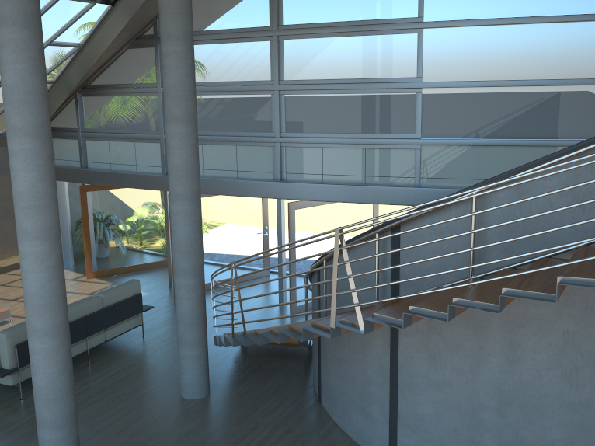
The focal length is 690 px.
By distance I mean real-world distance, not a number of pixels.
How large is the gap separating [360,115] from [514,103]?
241 centimetres

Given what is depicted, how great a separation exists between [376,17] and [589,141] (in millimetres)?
6349

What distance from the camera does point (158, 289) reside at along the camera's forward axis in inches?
535

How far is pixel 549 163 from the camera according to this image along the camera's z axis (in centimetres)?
530

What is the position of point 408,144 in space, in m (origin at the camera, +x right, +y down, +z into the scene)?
(1.78, -1.24, 11.03)

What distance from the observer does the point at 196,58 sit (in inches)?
492

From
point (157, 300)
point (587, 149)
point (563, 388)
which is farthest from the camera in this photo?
point (157, 300)

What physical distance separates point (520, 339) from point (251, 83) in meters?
7.60

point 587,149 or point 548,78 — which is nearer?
point 587,149

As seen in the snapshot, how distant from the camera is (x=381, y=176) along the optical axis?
1134cm

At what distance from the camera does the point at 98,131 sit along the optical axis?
46.5 feet

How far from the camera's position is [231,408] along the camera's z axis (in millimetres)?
8432

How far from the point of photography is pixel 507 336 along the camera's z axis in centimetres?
585

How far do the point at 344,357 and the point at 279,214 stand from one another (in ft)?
16.2

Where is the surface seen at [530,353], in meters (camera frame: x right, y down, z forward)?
(1.95, 1.10, 5.75)

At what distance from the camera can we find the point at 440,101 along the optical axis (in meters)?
10.8

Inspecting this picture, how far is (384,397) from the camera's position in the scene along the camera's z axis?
699 cm

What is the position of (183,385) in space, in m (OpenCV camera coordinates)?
(-1.45, 2.06, 8.71)

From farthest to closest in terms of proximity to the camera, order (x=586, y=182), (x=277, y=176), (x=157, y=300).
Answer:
(x=157, y=300) > (x=277, y=176) > (x=586, y=182)

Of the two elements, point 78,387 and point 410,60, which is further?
point 410,60

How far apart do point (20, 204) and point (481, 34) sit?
726 cm

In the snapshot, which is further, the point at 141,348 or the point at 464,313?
the point at 141,348

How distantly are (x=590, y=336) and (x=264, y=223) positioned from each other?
9261mm
